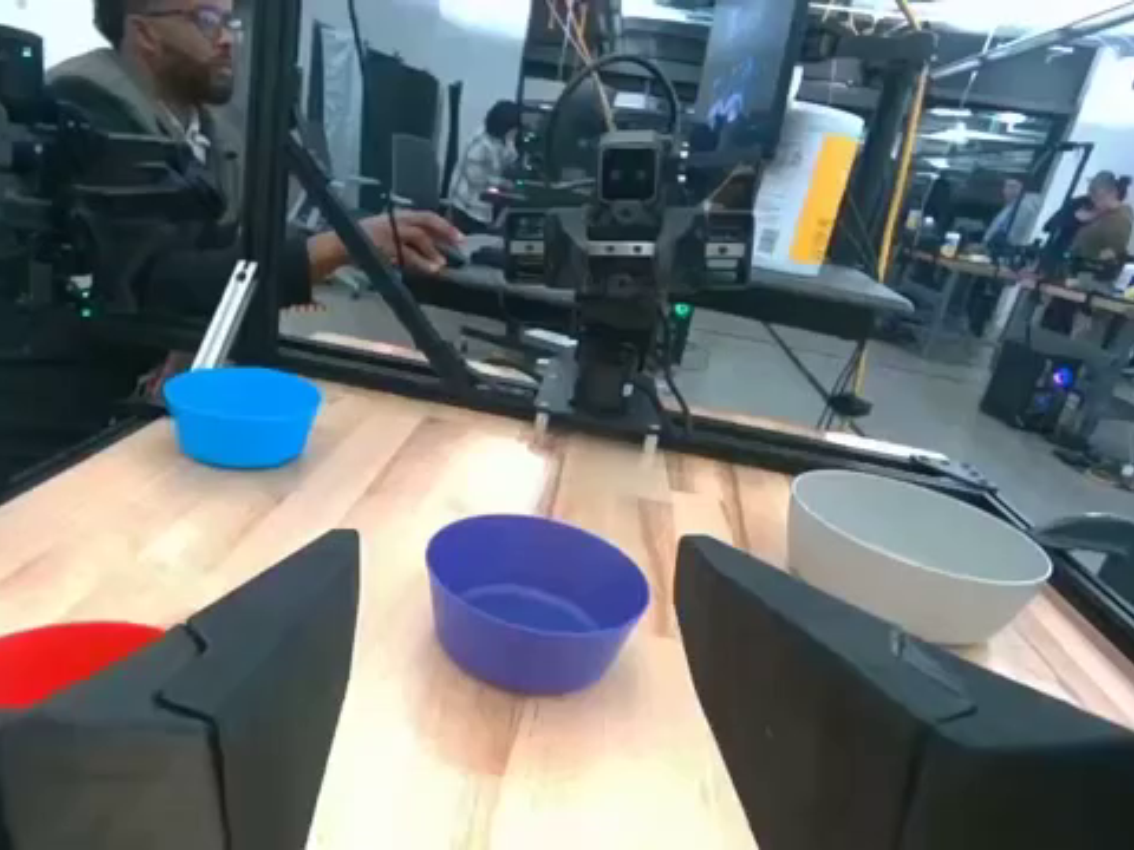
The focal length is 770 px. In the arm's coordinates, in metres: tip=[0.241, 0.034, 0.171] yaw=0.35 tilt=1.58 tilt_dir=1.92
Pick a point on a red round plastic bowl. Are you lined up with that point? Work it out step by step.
Red round plastic bowl: pixel (20, 669)
Going straight down, the gripper lands: below the picture
Offset right in the picture ~ -0.159 m
Offset up in the picture ~ 0.151 m
Picture right, in the arm's axes = (cos(yaw), sin(yaw)) = (cos(0.35), sin(0.35)) = (0.939, 0.343)
Picture up, in the arm's axes = (-sin(yaw), cos(yaw)) = (-0.343, 0.939)
Move = offset right * picture right + offset up * picture up = -0.159 * (0.939, 0.343) + 0.151 * (-0.343, 0.939) = (-0.201, 0.087) m
New position = tip + move = (0.241, 0.034) + (-0.201, 0.087) = (0.040, 0.121) m
Length of the move = sqrt((-0.201)**2 + 0.087**2) = 0.219 m
Lined up (within 0.02 m)? 0.219 >= 0.02, so no
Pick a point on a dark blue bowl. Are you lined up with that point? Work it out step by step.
Dark blue bowl: pixel (539, 589)
Going straight down, the gripper lands: below the picture
Offset right in the picture ~ 0.065 m
Offset up in the picture ~ 0.302 m
Picture right, in the arm's axes = (cos(yaw), sin(yaw)) = (cos(0.35), sin(0.35)) = (0.939, 0.343)
Picture up, in the arm's axes = (-sin(yaw), cos(yaw)) = (-0.343, 0.939)
Move = offset right * picture right + offset up * picture up = 0.065 * (0.939, 0.343) + 0.302 * (-0.343, 0.939) = (-0.043, 0.306) m
New position = tip + move = (0.241, 0.034) + (-0.043, 0.306) = (0.198, 0.340) m
Length of the move = sqrt((-0.043)**2 + 0.306**2) = 0.309 m
Lined up (within 0.02 m)? 0.309 >= 0.02, so no
